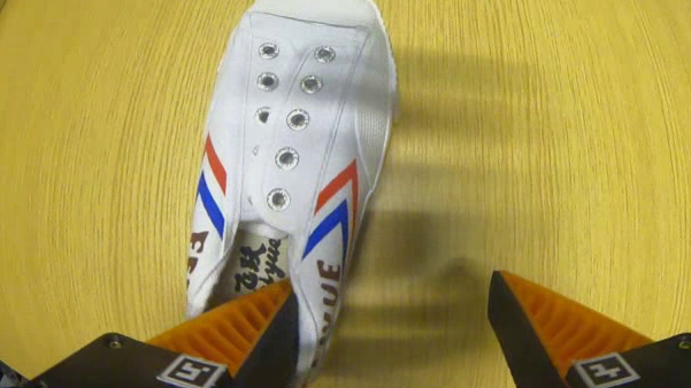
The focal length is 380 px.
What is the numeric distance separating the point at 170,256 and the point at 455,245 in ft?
0.545

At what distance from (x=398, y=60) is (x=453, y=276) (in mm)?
149

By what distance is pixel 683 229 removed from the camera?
0.663ft

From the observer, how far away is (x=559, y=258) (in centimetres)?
20.3

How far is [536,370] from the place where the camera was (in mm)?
93

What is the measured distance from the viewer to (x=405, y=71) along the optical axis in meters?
0.209

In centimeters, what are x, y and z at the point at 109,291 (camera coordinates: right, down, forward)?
(-15.7, 8.0, 20.8)

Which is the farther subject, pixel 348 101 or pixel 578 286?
pixel 578 286

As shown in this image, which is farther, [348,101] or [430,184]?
[430,184]

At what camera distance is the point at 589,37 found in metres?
0.209

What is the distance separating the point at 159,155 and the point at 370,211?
0.132 m

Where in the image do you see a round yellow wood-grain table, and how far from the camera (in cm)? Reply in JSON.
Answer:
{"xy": [554, 165], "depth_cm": 20.6}

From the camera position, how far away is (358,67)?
16.1 centimetres

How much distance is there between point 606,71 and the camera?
0.207m

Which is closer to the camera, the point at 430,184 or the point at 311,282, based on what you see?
the point at 311,282

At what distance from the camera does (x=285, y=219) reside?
0.152 meters

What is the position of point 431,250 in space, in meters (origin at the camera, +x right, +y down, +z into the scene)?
(0.047, 0.037, 0.205)

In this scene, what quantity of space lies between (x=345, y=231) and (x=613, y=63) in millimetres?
234
